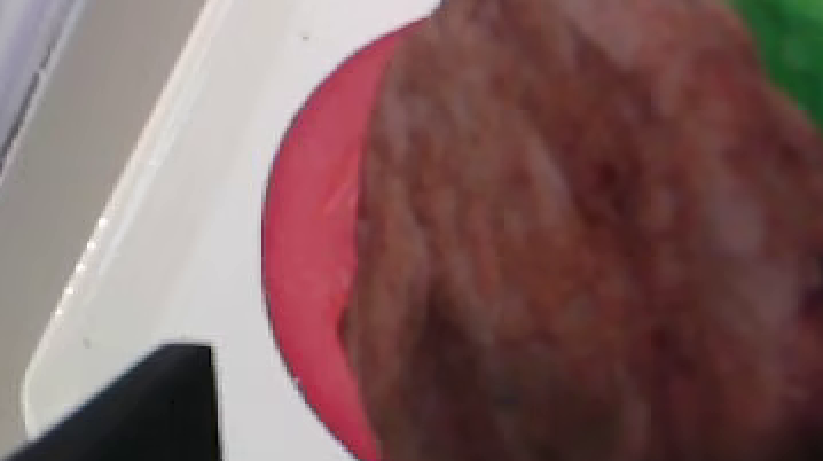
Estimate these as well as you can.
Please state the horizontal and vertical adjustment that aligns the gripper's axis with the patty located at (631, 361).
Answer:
right 1.1 cm / up 1.9 cm
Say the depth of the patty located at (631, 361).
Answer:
9.7 cm
